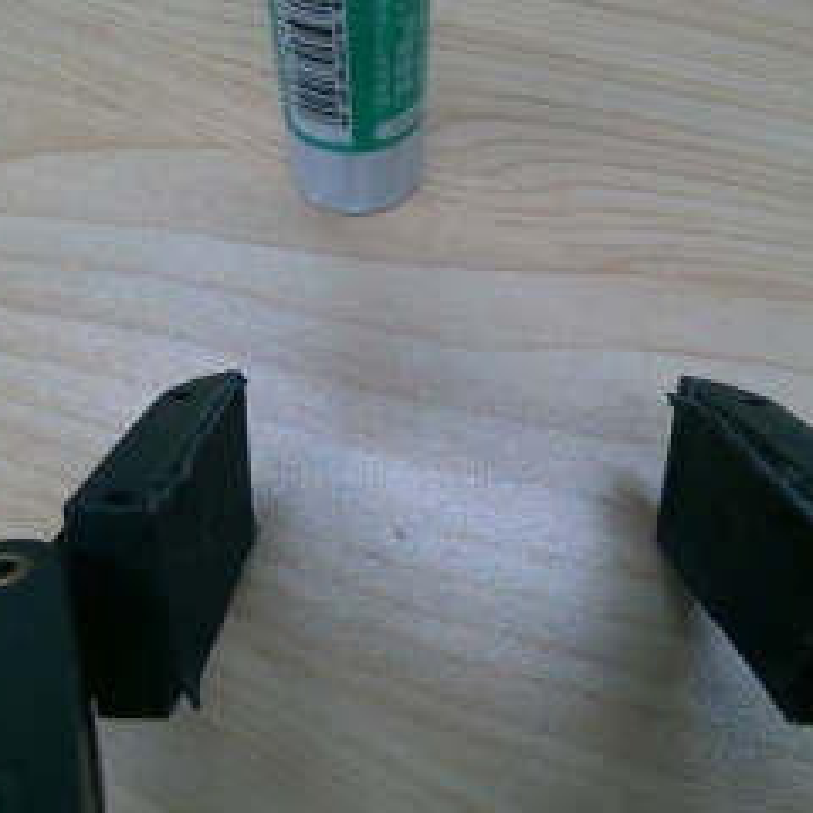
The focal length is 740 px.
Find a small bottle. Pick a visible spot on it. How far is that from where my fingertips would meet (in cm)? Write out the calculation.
Where the fingertips would meet: at (456, 449), depth ≈ 11.2 cm
Small bottle: at (353, 42), depth ≈ 10.8 cm
Forward = object depth - fingertip depth = 10.8 - 11.2 = -0.4 cm
Right of the fingertips ≈ -1.5 cm
Down from the fingertips ≈ -6.0 cm
Total distance = sqrt(forward^2 + right^2 + down^2) = sqrt((-0.4)^2 + (-1.5)^2 + (-6.0)^2) = 6.2 cm
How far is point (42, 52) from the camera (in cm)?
15.8
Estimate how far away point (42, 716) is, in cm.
4.9
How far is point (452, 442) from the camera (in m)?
0.11
